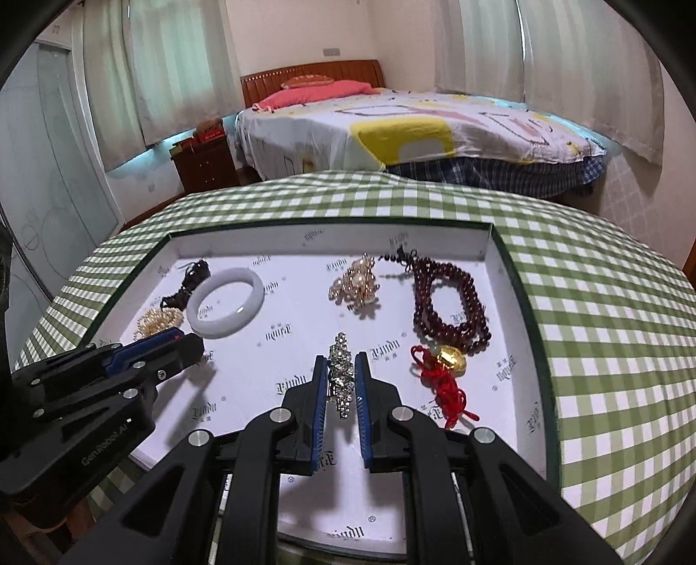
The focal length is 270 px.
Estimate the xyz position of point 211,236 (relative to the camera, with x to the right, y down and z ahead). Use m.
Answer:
(-0.131, -0.064, 0.247)

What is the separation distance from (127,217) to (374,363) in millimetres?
2783

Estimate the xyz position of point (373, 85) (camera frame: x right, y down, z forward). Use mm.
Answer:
(339, -2123, 2016)

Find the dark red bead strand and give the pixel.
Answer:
[448,309]

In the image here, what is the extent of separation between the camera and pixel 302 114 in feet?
2.093

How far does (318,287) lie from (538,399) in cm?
16.6

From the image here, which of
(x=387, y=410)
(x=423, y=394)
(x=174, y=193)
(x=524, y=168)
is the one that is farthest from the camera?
(x=174, y=193)

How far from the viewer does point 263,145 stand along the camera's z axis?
1.003 m

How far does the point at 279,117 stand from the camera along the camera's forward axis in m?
0.731

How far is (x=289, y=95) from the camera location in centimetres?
152.7

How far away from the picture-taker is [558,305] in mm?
158

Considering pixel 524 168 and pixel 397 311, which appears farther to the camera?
pixel 524 168

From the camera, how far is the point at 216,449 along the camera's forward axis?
63 millimetres

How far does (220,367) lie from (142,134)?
242.0 centimetres

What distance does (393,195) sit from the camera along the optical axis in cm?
28.0

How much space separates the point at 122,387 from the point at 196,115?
7.947ft

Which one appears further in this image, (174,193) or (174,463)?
(174,193)

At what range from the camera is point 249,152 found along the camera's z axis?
148.8 centimetres
